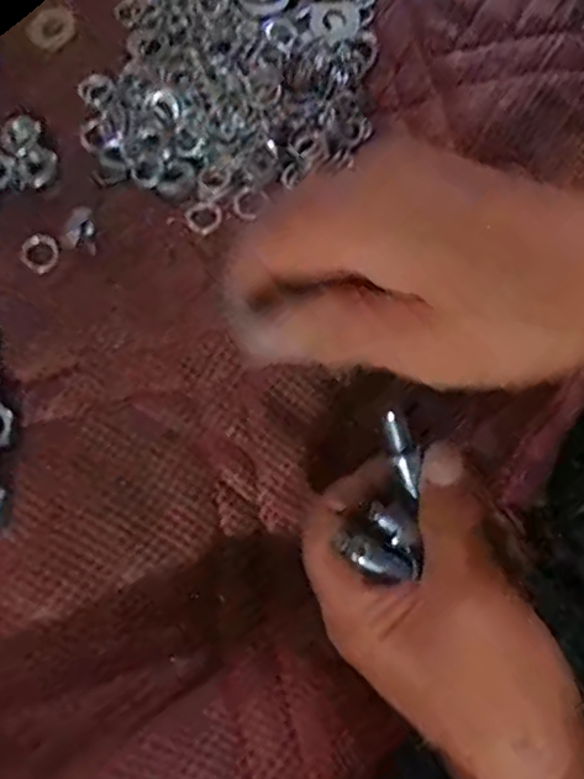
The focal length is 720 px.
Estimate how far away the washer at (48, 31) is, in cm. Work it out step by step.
Endpoints: (26, 29), (76, 29)
Real span ≈ 2.2 cm
Span in the image = 76 - 26 = 50 px
Distance from the camera = focal length * real span / span in the image = 720 * 2.2 / 50 = 31.7 cm
